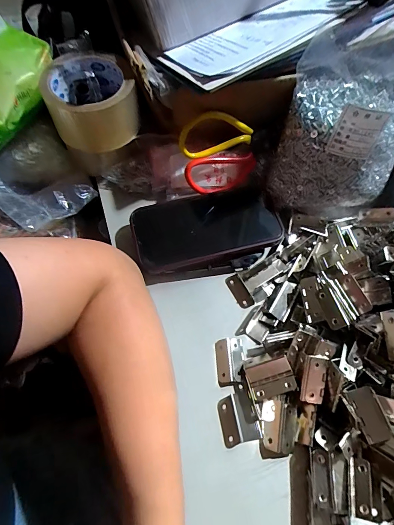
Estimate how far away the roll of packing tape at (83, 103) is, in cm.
35.6
